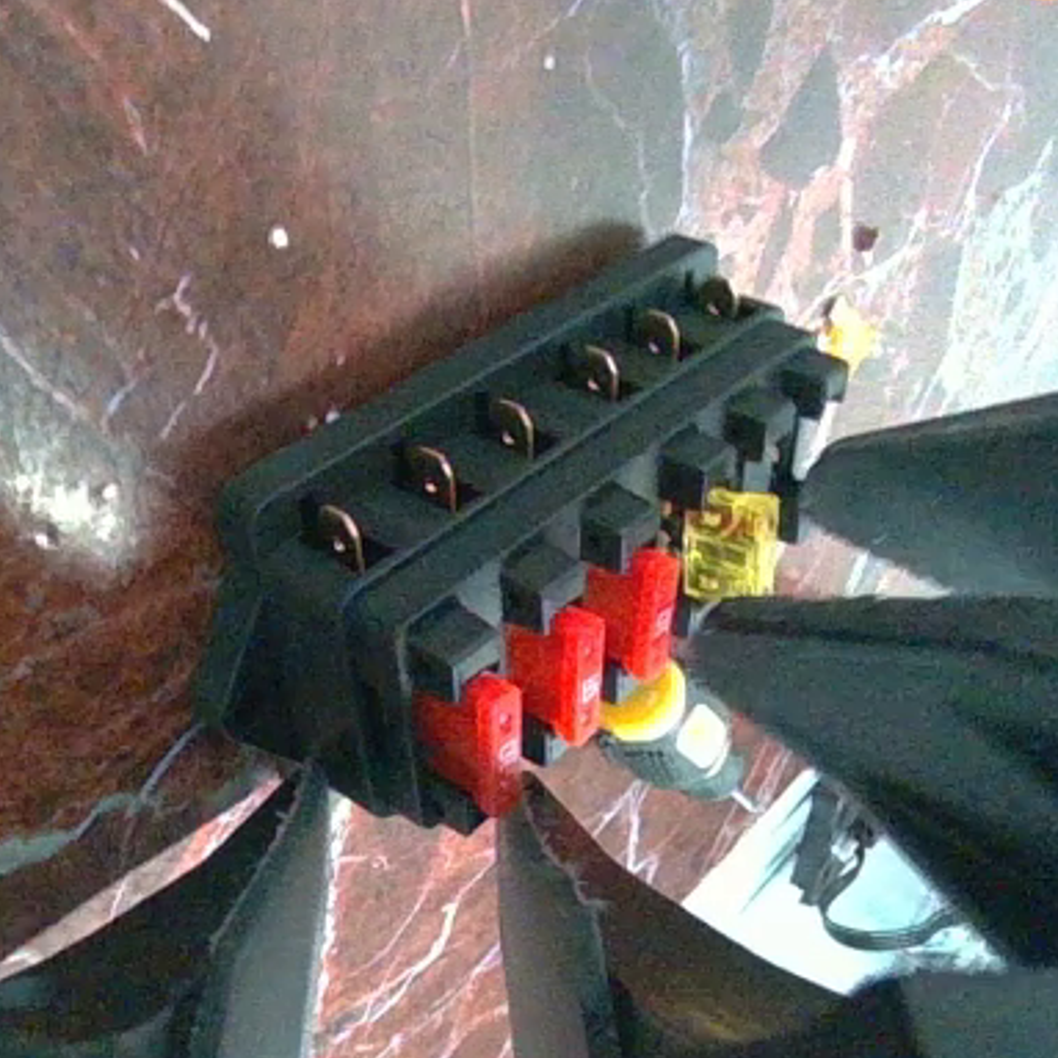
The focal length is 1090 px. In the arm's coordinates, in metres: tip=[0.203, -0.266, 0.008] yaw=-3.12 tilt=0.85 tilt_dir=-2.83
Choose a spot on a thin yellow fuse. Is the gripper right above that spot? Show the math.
Thin yellow fuse: pixel (733, 537)
Going straight down, the gripper lands at: (370, 780)
Error right in the picture ~ 0.047 m
Error up in the picture ~ 0.028 m
Picture right, in the arm's axes = (cos(yaw), sin(yaw)) = (cos(-3.12), sin(-3.12)) = (-1.000, -0.022)
Picture up, in the arm's axes = (-sin(yaw), cos(yaw)) = (0.022, -1.000)
Move = error right * picture right + error up * picture up = 0.047 * (-1.000, -0.022) + 0.028 * (0.022, -1.000) = (-0.046, -0.029) m
Target = tip + move = (0.203, -0.266) + (-0.046, -0.029) = (0.157, -0.295) m
Distance to move = sqrt((-0.046)**2 + (-0.029)**2) = 0.054 m
Lined up (within 0.02 m)? 0.054 >= 0.02, so no
